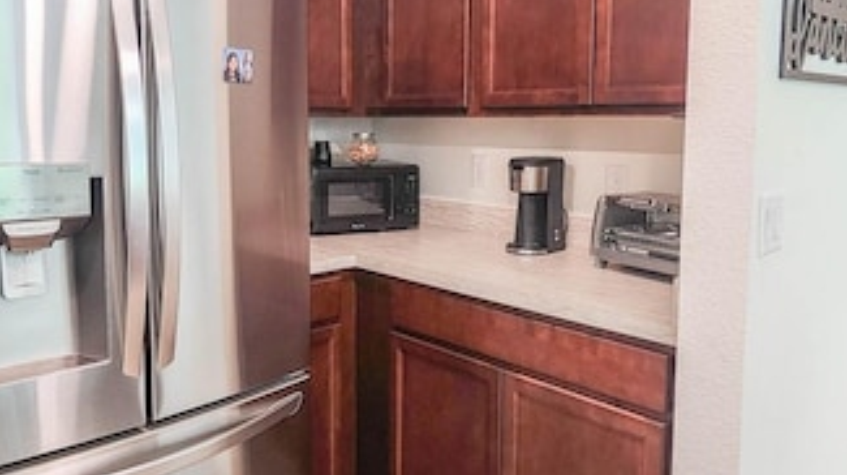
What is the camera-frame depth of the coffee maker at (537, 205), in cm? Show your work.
Edges: (537, 155), (537, 254)
Real size across the view ≈ 31.2 cm
Apparent size = 254 − 155 = 99 px
Focal length ≈ 680 px
Depth = focal length × real size / apparent size = 680 × 31.2 / 99 = 214.3 cm
